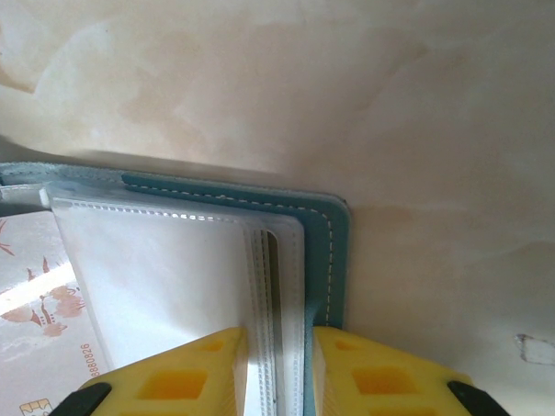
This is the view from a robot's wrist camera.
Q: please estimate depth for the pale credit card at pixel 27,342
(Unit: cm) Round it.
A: 12
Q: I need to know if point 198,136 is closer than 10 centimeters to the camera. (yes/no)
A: yes
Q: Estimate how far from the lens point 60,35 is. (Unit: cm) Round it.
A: 8
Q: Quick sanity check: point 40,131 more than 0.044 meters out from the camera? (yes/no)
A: yes
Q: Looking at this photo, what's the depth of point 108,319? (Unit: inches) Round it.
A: 4
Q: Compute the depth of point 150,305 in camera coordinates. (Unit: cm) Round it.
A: 10
